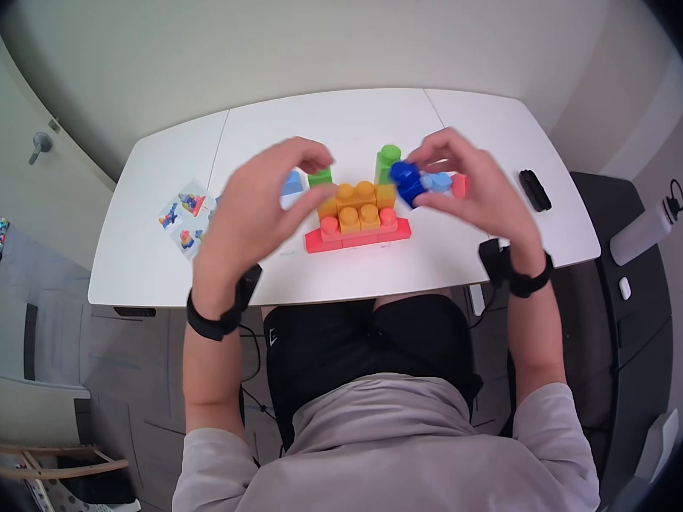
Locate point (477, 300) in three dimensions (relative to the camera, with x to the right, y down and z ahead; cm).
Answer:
(66.3, 21.8, 114.4)

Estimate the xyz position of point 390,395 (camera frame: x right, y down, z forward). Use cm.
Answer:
(7.8, 21.6, 35.9)

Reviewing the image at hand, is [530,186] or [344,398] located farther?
[530,186]

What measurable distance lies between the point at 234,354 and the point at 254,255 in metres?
0.172

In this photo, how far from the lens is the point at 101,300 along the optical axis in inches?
18.83

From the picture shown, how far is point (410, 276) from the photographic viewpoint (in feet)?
1.579

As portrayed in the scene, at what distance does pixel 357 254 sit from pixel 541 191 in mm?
488

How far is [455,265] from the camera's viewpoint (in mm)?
469

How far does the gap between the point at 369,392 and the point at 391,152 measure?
0.360 metres

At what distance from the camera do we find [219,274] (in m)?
0.220

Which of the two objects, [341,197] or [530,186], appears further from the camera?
[530,186]

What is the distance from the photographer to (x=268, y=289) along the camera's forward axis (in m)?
0.484

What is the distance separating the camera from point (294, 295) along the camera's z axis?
48.5cm

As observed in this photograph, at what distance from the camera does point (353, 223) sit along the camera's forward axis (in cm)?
41.3

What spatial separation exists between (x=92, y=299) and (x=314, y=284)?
647 millimetres

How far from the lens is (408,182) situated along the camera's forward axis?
26.3 cm

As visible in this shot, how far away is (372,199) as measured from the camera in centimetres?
41.0

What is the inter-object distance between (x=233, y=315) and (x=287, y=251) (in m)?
0.236

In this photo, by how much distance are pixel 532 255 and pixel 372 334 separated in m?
0.346

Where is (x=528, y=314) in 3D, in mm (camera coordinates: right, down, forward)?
(248, 78, 276)
